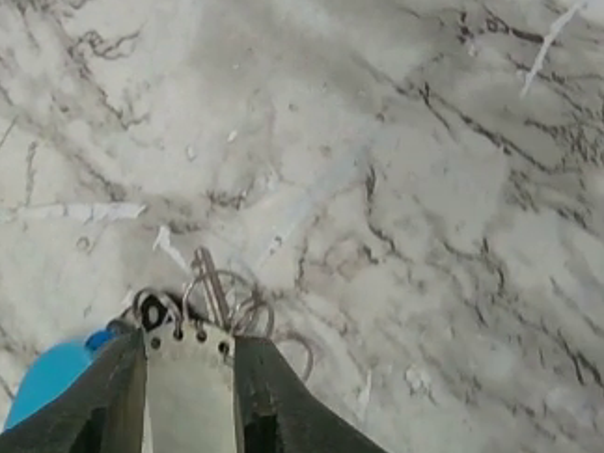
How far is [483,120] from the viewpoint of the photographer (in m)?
0.210

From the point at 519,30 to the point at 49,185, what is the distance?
18.0 centimetres

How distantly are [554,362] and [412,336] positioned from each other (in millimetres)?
38

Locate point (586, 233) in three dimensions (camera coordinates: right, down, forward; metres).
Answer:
(0.072, 0.002, 0.196)

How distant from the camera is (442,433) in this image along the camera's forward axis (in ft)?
0.681

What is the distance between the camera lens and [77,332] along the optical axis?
27.1 centimetres

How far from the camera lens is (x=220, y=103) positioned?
0.250 meters

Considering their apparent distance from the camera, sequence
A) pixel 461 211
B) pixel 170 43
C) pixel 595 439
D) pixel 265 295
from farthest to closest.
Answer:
1. pixel 170 43
2. pixel 265 295
3. pixel 461 211
4. pixel 595 439

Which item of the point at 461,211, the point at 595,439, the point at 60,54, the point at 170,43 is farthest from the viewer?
the point at 60,54

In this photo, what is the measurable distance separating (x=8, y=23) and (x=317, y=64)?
0.150 m

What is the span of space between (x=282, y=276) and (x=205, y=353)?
0.118 ft

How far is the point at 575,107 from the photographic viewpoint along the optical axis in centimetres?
20.0

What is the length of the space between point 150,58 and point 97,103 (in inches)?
1.11

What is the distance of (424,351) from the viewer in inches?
8.35

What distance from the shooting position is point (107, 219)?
0.269 meters

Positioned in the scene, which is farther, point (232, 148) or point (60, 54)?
point (60, 54)

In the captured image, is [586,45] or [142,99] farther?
[142,99]

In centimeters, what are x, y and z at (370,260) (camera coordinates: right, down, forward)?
(2.0, 1.0, 22.2)

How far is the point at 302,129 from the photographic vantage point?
235mm

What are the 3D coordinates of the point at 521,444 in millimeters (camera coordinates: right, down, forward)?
(57, 58, 198)

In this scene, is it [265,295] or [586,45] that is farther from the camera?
[265,295]

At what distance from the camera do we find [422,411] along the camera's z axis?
0.211m

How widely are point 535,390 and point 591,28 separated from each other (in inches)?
3.75
